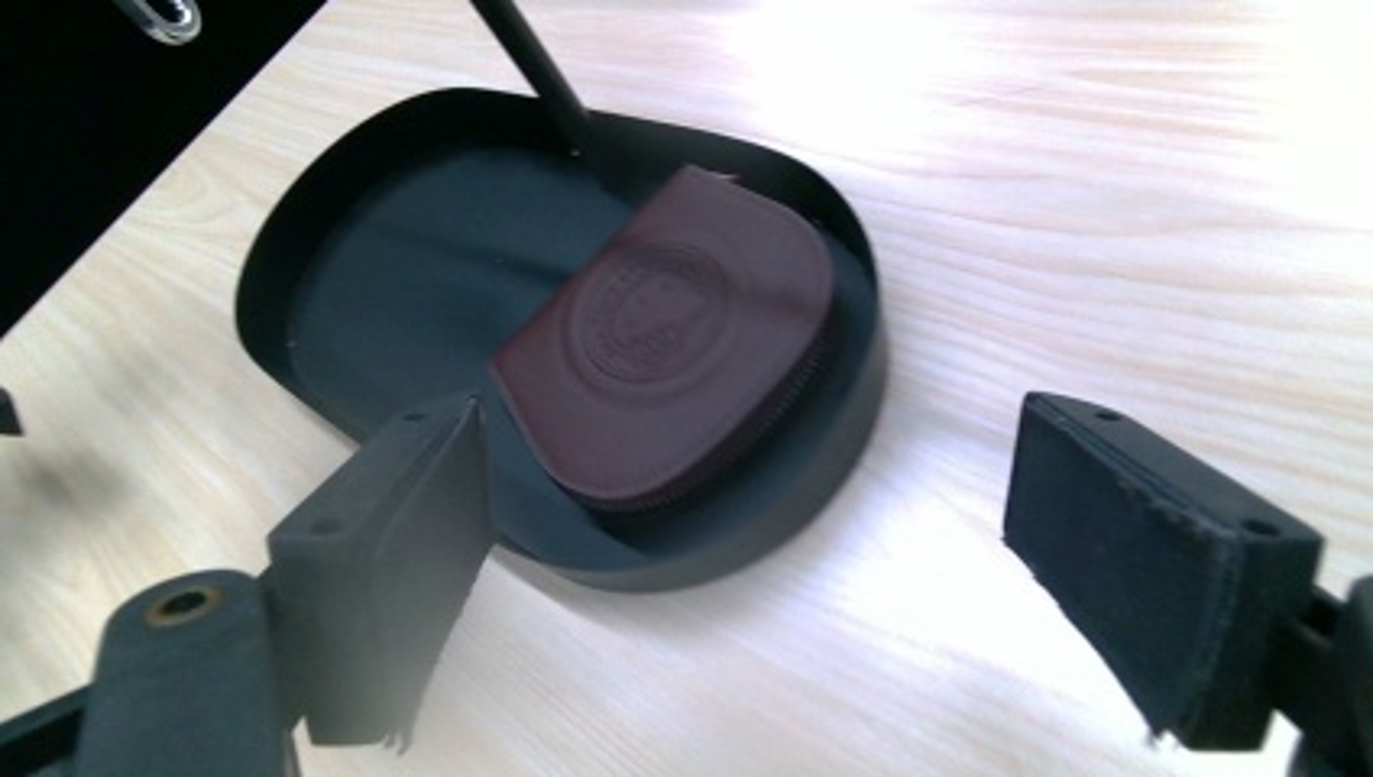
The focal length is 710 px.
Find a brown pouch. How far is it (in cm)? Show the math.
Location: (649, 370)
Edge pixels: (549, 470), (804, 221)
Apparent span = sqrt((804 - 549)^2 + (470 - 221)^2) = 356 px
Real span: about 10.5 cm
Depth = focal length * real span / apparent span = 710 * 10.5 / 356 = 20.9 cm
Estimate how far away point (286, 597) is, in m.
0.065
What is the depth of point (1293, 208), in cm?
19.5
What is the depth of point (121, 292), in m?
0.405
